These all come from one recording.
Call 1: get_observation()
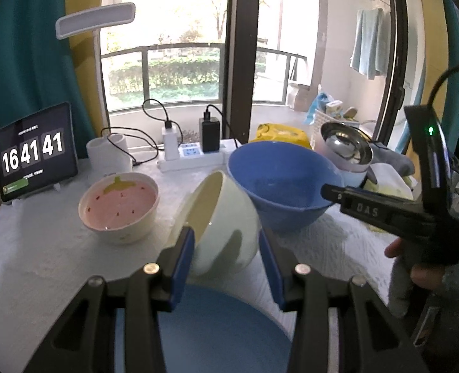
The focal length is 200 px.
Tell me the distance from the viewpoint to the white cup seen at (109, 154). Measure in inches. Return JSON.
{"result_in": 13.3}
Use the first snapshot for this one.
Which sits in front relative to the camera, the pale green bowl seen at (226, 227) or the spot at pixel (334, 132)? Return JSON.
{"result": "pale green bowl seen at (226, 227)"}
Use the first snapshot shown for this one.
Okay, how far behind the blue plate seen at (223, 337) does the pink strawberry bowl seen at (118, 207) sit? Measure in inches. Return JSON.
{"result_in": 4.9}
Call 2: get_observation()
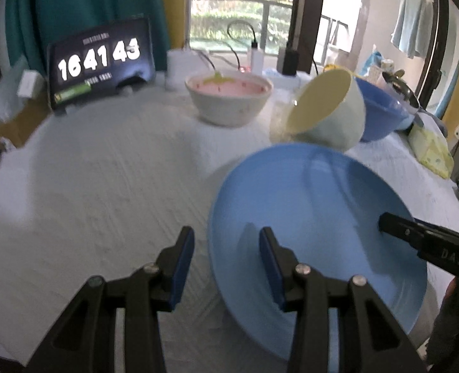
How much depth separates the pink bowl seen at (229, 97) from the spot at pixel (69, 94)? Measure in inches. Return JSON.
{"result_in": 2.5}
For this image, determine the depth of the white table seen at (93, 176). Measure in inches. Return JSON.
{"result_in": 7.2}
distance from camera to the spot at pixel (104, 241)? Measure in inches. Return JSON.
{"result_in": 5.4}
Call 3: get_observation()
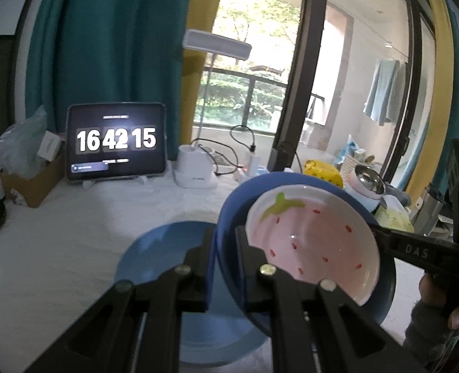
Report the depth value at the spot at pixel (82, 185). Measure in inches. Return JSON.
{"result_in": 13.4}
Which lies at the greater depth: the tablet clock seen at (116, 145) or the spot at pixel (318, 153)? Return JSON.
{"result": "spot at pixel (318, 153)"}
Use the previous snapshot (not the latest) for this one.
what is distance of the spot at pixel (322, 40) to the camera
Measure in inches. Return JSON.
{"result_in": 61.4}
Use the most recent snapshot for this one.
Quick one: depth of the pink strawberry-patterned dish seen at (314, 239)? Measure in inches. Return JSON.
{"result_in": 6.8}
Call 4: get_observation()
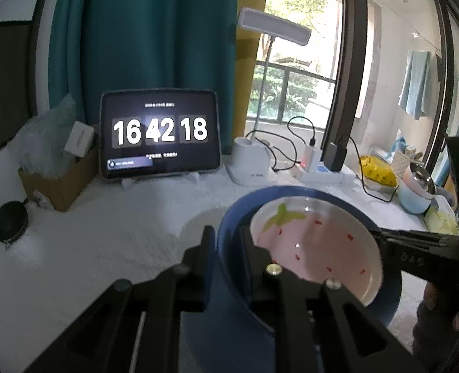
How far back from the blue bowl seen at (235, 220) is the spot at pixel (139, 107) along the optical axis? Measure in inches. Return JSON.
{"result_in": 7.1}
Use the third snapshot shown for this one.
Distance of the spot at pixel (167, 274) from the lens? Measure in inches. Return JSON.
{"result_in": 2.9}
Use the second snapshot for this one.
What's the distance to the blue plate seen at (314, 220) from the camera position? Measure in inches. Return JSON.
{"result_in": 6.2}
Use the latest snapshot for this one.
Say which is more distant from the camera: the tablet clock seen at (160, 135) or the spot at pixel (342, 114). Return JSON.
{"result": "spot at pixel (342, 114)"}
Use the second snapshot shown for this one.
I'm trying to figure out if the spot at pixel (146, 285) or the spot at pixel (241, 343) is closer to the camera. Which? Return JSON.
{"result": "spot at pixel (146, 285)"}
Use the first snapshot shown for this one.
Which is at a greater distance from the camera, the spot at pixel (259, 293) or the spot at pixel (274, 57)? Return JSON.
{"result": "spot at pixel (274, 57)"}
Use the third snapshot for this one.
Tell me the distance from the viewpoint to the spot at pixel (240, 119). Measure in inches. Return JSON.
{"result_in": 82.9}
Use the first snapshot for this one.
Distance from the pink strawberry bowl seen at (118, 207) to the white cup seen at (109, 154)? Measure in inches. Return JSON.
{"result_in": 5.5}
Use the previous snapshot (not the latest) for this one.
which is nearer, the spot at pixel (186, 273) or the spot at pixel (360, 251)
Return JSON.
{"result": "spot at pixel (186, 273)"}
